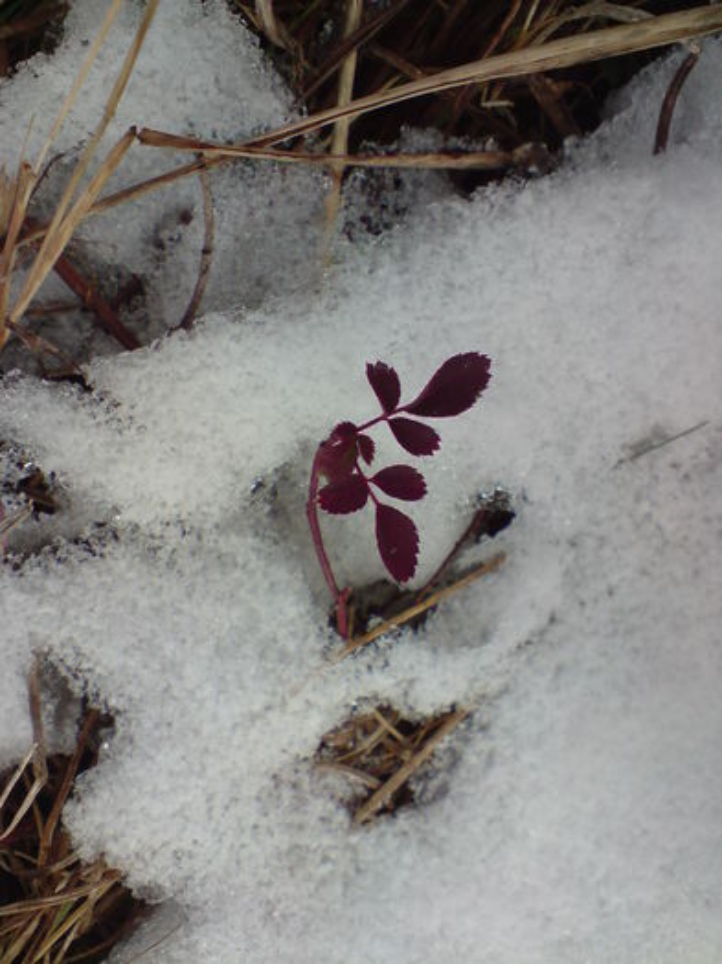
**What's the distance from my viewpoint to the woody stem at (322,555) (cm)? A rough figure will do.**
25 centimetres

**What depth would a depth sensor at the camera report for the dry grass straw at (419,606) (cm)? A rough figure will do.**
26 centimetres

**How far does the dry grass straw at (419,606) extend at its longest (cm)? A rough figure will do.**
4 centimetres

